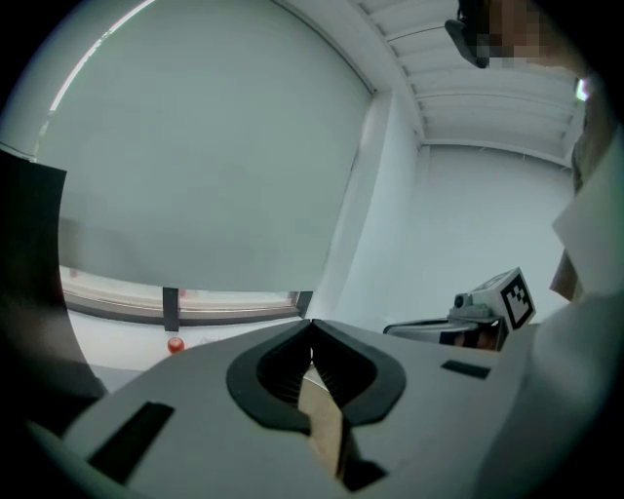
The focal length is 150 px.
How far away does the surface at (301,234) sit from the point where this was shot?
88.0cm

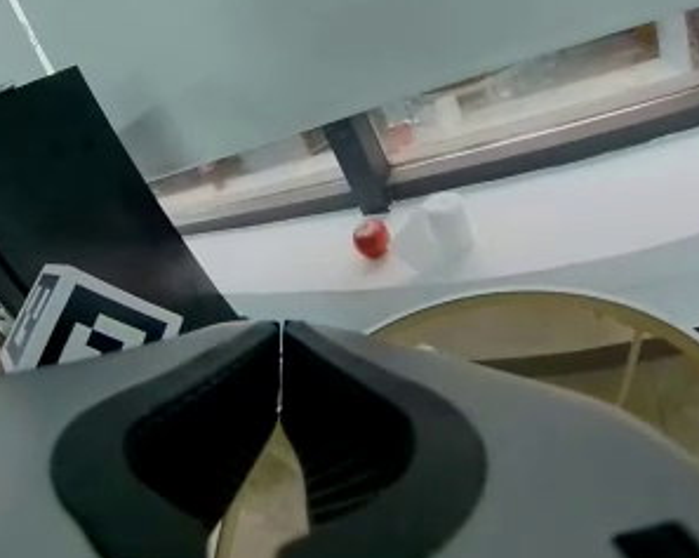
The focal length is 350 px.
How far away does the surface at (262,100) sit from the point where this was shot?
69.8cm

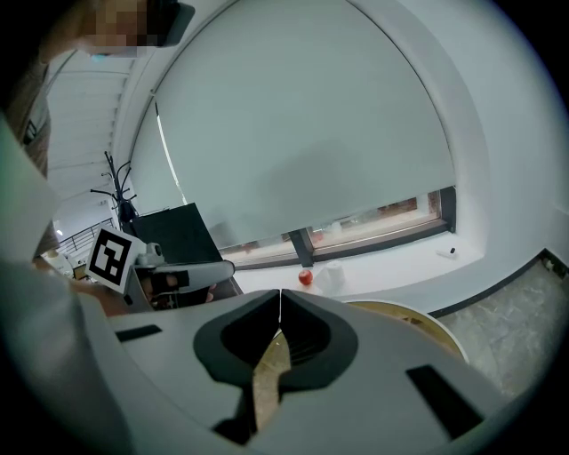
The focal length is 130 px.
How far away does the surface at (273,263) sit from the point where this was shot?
103.7cm

